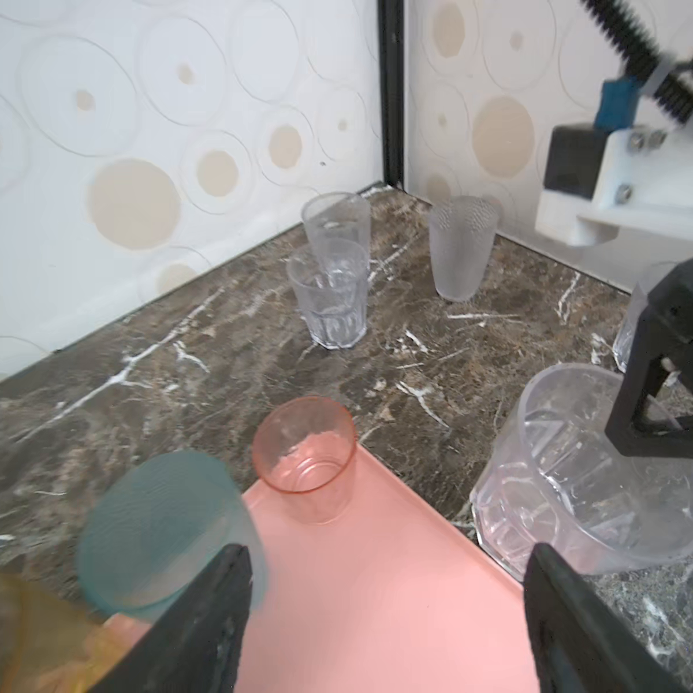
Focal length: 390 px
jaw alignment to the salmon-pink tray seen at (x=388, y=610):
Right by 0 cm, then down by 19 cm.
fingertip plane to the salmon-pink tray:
11 cm.
